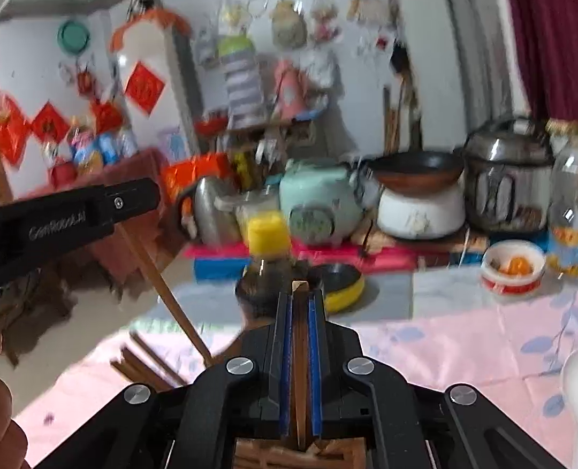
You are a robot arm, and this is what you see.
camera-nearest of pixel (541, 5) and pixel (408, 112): Pixel (541, 5).
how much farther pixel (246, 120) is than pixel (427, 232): 1.33 m.
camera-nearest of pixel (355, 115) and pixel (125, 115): Pixel (355, 115).
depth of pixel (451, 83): 1.72 m.
